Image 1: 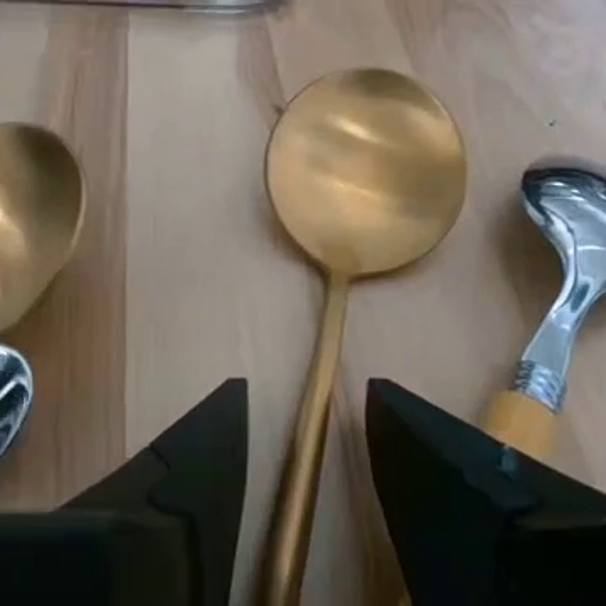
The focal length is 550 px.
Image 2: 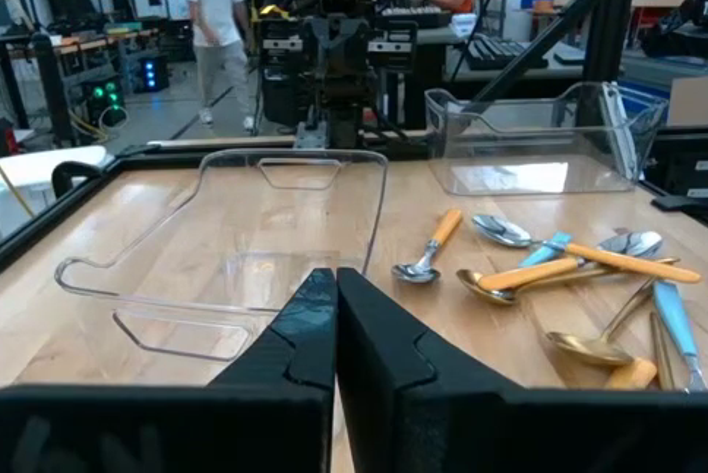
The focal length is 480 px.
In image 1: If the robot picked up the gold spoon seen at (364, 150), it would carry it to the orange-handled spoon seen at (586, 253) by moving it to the right in the frame.
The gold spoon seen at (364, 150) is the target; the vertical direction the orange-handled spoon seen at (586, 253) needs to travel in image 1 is up.
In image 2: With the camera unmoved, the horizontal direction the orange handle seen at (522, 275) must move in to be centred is left.
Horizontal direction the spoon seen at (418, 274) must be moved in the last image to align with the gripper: left.
